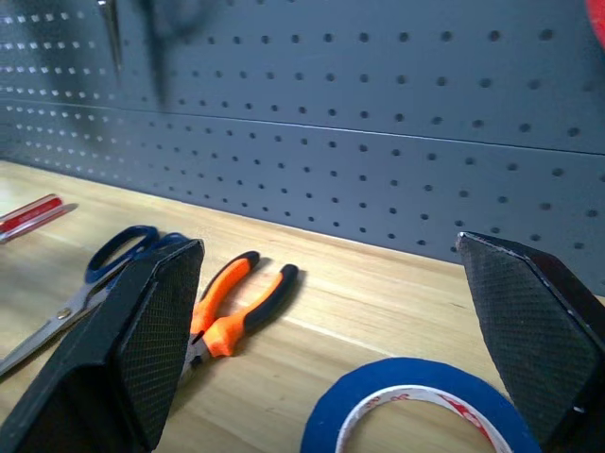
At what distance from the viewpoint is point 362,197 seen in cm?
31.8

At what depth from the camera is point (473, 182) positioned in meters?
0.270

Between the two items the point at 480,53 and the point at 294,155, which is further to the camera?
the point at 294,155

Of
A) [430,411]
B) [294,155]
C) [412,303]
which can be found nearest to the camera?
[430,411]

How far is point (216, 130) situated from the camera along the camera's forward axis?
34.6 centimetres

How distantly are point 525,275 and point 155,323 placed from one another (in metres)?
0.073

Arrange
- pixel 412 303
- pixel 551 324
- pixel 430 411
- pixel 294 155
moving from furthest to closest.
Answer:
pixel 294 155
pixel 412 303
pixel 430 411
pixel 551 324

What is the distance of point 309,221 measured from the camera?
357mm

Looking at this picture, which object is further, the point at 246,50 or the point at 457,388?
the point at 246,50

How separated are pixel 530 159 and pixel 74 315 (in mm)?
349

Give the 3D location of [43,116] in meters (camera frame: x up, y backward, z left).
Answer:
(0.138, -0.460, 0.317)

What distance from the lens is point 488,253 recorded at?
89 mm

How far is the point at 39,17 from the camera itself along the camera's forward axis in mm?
364

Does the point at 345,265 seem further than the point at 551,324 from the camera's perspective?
Yes

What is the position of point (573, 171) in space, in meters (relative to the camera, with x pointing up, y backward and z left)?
(0.035, -0.236, -0.178)

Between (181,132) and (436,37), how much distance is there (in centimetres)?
24.4

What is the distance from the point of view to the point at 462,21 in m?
0.215

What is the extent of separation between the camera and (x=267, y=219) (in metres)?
0.378

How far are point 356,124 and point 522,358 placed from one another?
0.234 metres

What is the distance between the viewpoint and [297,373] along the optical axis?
0.750ft

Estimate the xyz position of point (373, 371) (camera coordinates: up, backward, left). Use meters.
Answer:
(-0.086, -0.218, -0.045)

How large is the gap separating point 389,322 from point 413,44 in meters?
0.182

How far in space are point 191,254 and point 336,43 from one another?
21.7 centimetres
